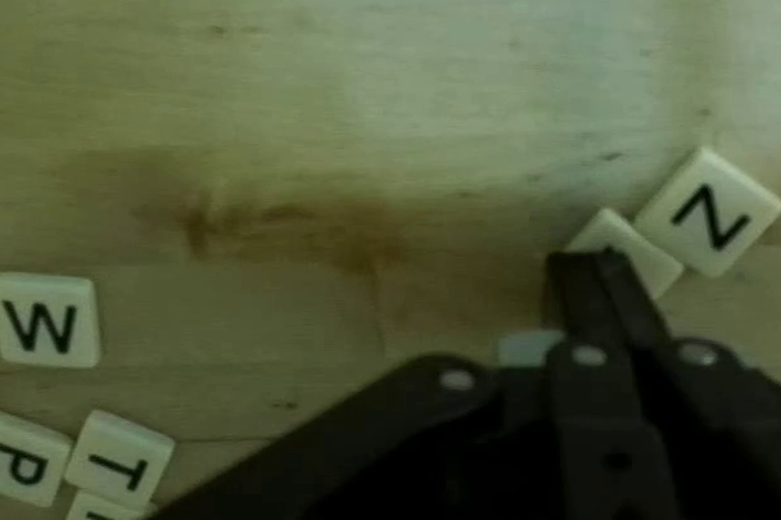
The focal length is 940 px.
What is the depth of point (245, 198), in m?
0.171
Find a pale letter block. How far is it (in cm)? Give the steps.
Position in the image: (646, 260)
Edge pixels: (583, 226), (672, 285)
Size in the image = √((672 − 583)² + (285 − 226)²) = 107 px
True size ≈ 2.0 cm
Distance from the camera = focal length × true size ÷ size in the image = 940 × 2.0 ÷ 107 = 17.6 cm
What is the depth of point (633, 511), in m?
0.090
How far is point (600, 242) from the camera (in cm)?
17.1
